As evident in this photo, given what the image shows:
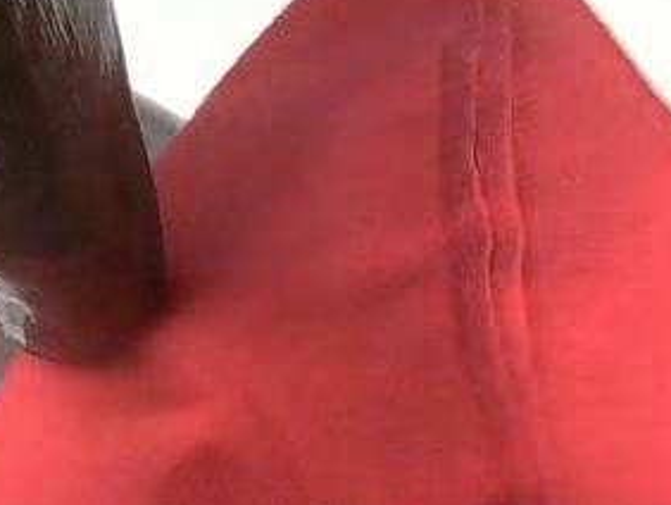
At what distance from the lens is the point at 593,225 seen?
72mm

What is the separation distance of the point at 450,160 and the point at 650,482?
3.1 cm

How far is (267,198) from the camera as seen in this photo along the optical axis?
8.4 centimetres

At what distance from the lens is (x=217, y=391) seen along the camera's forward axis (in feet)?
0.246

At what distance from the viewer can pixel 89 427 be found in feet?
0.254

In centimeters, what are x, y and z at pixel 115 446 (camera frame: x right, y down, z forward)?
(-1.8, 1.6, 7.6)

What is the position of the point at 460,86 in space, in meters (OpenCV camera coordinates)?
(0.011, -0.014, 0.080)

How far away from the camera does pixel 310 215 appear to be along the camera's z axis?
82 mm

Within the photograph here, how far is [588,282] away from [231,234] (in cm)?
3.1

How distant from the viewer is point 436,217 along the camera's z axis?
0.082 metres

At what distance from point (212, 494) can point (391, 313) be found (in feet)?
0.068

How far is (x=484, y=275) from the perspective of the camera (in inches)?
3.10

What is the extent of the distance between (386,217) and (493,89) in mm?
14

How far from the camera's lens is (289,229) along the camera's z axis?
0.267 feet

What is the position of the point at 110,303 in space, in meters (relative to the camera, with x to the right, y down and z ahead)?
(-0.018, 0.004, 0.075)

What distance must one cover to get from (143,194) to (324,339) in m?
0.018

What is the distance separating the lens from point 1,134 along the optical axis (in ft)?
0.195
